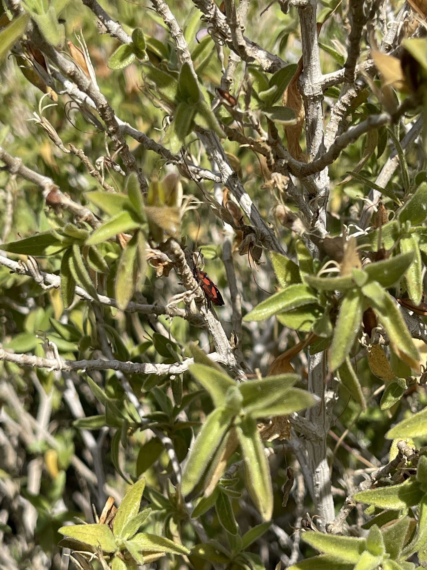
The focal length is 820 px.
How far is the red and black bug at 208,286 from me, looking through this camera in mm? 234 mm
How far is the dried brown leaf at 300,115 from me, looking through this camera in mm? 218 mm
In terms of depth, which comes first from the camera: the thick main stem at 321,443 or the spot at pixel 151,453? the thick main stem at 321,443
